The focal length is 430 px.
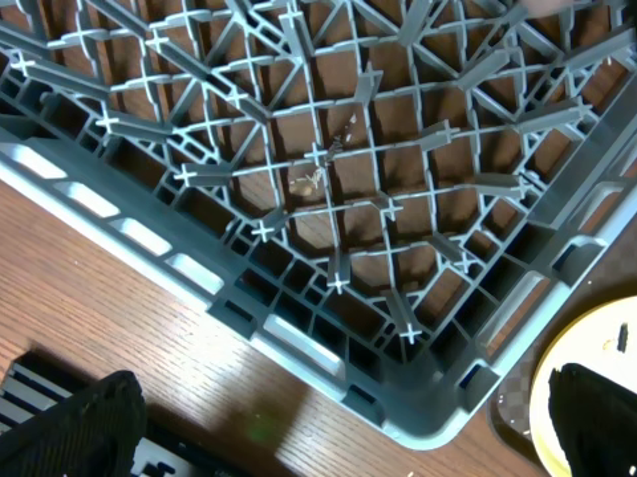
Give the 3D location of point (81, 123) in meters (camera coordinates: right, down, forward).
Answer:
(-0.177, -0.086, 0.330)

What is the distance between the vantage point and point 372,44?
30.7cm

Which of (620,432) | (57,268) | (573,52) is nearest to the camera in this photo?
(620,432)

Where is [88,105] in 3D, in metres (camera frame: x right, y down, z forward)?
(-0.168, -0.098, 0.323)

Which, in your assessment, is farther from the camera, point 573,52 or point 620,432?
point 573,52

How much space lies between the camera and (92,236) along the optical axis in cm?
24.9

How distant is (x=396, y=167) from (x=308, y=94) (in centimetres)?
8.4

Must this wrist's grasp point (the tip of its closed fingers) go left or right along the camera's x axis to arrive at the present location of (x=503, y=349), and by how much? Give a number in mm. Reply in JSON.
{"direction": "right", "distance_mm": 106}

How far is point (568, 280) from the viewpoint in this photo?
24.1cm

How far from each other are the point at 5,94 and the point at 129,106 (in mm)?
87

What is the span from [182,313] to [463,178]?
250mm

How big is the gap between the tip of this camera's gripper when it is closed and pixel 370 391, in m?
0.198

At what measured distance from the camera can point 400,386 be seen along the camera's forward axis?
0.994 ft

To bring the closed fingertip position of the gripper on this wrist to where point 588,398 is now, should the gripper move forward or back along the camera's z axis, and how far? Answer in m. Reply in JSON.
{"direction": "back", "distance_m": 0.019}

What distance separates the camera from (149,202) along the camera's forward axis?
32.0 cm

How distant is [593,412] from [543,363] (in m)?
0.307

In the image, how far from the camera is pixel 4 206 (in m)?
0.354

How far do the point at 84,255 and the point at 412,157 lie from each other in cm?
27.3

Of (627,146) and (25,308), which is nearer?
(627,146)

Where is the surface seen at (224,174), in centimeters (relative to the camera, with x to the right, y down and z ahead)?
(-6.7, -4.6, 31.3)

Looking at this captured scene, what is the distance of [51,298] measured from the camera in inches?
14.34

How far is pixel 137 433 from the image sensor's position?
0.099m

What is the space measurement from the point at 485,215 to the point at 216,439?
0.293 meters

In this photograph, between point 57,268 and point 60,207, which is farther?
point 57,268

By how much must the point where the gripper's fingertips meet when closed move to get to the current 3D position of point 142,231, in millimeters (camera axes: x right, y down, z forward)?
(-116, -39, 186)

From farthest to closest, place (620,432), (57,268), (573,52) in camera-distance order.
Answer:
1. (57,268)
2. (573,52)
3. (620,432)

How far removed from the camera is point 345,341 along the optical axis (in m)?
0.323
